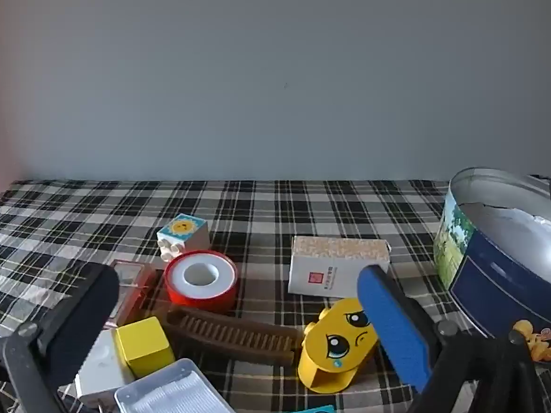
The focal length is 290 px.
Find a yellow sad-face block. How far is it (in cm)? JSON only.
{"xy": [338, 342], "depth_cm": 13.8}
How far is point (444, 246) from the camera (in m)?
0.206
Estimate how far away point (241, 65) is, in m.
0.351
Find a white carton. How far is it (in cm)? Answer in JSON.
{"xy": [325, 266], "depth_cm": 19.8}
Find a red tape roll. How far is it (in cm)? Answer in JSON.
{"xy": [199, 278], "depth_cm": 21.2}
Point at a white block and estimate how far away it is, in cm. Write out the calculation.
Pixel: (186, 234)
Opposite edges: (158, 242), (207, 227)
Size in pixels = √((207 − 158)² + (242 − 227)²) = 51 px
True size ≈ 4.7 cm
Distance from the camera = focal length × true size / size in pixels = 290 × 4.7 / 51 = 26.7 cm
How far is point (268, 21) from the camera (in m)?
0.323
